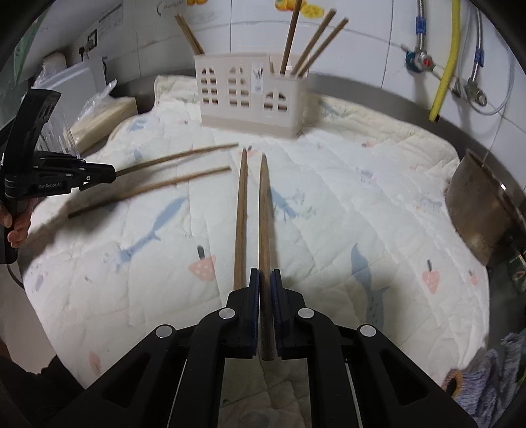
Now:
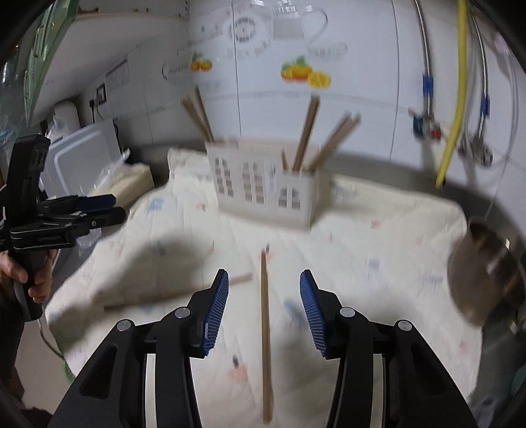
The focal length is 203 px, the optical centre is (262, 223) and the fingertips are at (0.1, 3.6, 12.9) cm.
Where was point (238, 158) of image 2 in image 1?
[225, 64]
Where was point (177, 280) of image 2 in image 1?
[148, 178]
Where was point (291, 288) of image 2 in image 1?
[274, 179]
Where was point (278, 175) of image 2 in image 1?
[265, 77]
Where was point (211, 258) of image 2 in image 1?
[187, 157]
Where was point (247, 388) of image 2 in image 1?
[213, 287]
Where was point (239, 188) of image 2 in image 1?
[224, 94]
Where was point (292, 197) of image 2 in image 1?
[278, 100]
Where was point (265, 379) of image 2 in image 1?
[237, 273]
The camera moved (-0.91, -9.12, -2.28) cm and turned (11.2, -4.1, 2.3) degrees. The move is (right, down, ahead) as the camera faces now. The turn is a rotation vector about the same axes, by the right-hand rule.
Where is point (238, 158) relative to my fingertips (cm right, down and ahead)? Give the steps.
Same point in image 1: (225, 64)
Lens distortion: too large to triangulate
Depth by eye: about 30.8 cm
Right of the camera: about -3.8 cm
Down from the camera: about -10.3 cm
Offset = (right, down, depth) - fingertips = (-3.8, -10.3, 30.8) - (0.1, 3.6, 12.9) = (-3.9, -13.9, 17.9) cm
Between the fingers? no
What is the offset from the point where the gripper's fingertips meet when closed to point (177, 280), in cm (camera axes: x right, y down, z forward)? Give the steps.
Same point in image 1: (148, 178)
Lens distortion: too large to triangulate
Depth by eye: about 27.3 cm
Right of the camera: about -12.6 cm
Down from the camera: about 8.3 cm
Offset = (right, down, depth) - fingertips = (-12.6, 8.3, 27.3) - (0.1, 3.6, 12.9) = (-12.7, 4.7, 14.4) cm
Between the fingers? no
